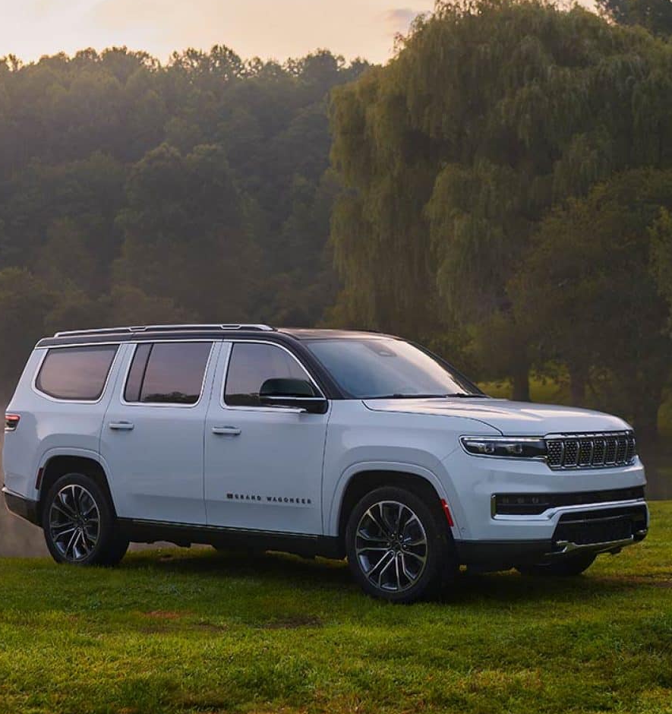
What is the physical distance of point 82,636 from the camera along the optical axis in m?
7.78

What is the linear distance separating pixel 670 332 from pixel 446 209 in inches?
304

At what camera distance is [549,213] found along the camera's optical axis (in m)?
41.2

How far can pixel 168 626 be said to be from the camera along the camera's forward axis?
27.6ft

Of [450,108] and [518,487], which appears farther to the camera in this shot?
[450,108]

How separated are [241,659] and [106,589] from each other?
3.12 m

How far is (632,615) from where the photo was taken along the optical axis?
8218mm

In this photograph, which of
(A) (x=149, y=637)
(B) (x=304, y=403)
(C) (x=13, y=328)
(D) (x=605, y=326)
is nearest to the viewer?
(A) (x=149, y=637)

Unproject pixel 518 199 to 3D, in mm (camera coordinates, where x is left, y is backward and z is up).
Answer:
(-5626, -41094, 4844)

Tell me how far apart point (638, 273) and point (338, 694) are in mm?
35420

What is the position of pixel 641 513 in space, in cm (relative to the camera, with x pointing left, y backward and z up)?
(-219, -961, -112)

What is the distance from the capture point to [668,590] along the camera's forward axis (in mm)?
9512

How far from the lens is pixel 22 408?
473 inches

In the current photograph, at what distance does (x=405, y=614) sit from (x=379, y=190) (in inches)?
1412

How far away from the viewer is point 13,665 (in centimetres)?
695

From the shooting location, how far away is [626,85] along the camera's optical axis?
133 ft

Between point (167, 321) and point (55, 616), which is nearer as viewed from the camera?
point (55, 616)

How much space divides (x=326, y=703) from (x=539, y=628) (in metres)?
1.85

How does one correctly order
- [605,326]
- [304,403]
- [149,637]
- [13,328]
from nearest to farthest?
[149,637] < [304,403] < [605,326] < [13,328]

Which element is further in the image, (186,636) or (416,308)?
(416,308)

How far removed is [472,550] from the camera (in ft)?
28.7

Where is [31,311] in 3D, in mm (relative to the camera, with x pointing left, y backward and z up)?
(16684, -72976, 2517)

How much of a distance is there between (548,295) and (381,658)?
33812 millimetres
